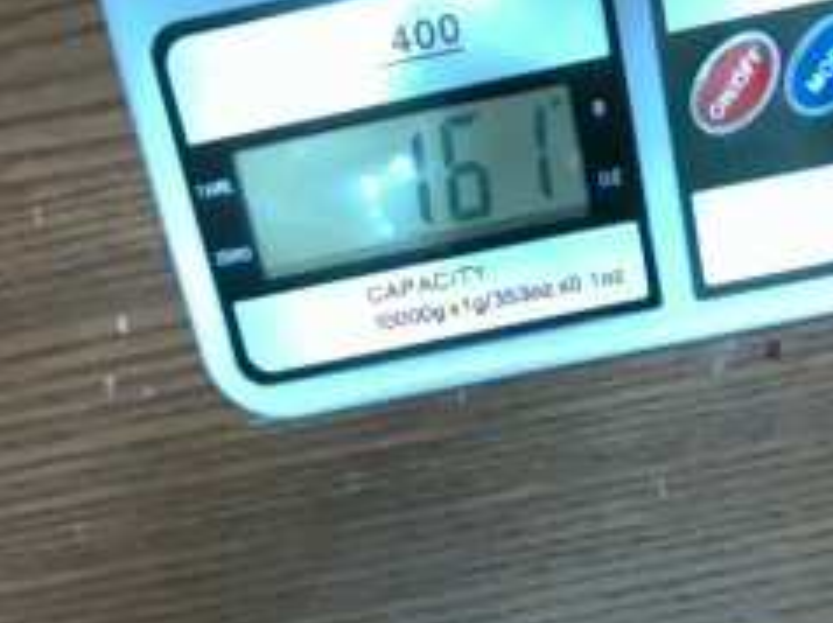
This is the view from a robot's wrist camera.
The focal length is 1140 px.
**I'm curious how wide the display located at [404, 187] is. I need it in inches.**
0.8 inches

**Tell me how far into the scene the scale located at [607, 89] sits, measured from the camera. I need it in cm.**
17.0 centimeters

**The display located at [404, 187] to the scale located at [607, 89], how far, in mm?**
34 millimeters

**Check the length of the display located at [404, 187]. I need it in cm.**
5.1 centimeters

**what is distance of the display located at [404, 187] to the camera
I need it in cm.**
17.4 centimeters

